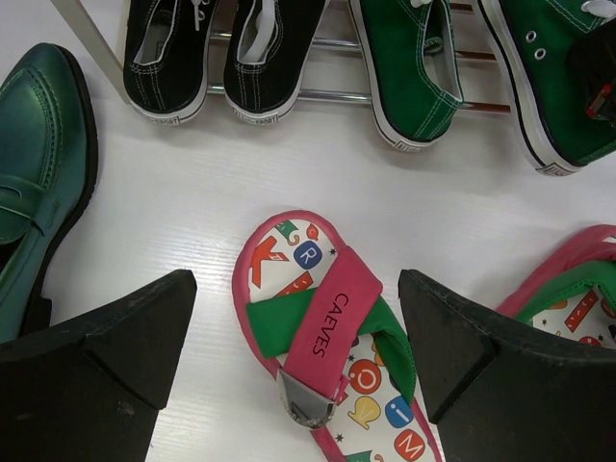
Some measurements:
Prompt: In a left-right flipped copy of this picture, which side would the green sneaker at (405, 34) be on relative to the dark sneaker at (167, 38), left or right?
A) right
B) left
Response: B

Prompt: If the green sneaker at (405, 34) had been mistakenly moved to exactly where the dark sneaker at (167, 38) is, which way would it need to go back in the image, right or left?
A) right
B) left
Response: A

